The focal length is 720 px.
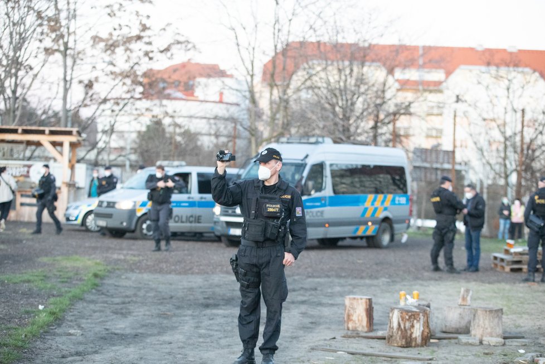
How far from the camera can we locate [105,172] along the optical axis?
23.2m

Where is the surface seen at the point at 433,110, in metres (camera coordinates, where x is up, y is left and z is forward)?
(4.82, -10.90, 49.06)

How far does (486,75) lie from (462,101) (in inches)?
141

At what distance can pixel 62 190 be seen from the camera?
2455cm

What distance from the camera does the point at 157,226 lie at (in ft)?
53.1

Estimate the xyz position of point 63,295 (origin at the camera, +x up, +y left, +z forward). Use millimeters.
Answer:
(-1521, 2812, 9750)

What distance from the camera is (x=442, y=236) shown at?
1468 centimetres

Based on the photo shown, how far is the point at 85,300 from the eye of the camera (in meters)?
9.77

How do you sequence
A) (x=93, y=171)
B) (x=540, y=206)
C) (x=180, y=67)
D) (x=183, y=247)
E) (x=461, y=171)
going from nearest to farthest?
(x=540, y=206), (x=183, y=247), (x=93, y=171), (x=180, y=67), (x=461, y=171)

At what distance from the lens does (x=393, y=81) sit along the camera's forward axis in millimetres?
36188

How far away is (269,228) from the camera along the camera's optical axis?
6.31 m

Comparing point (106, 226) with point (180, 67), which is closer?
point (106, 226)

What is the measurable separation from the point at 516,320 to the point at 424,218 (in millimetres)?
31803

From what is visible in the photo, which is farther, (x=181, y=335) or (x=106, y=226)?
(x=106, y=226)

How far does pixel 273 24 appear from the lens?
2912 cm

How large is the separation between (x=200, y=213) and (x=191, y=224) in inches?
15.1

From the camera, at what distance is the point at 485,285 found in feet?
43.3

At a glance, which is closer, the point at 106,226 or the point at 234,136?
the point at 106,226

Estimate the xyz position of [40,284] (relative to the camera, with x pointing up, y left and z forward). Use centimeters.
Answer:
(-146, 332, 1035)

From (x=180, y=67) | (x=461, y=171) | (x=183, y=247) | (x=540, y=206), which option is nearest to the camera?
(x=540, y=206)

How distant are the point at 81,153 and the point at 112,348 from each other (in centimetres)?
4111

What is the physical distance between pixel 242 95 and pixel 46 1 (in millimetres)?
12885

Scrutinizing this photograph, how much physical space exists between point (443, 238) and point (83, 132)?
2183 centimetres
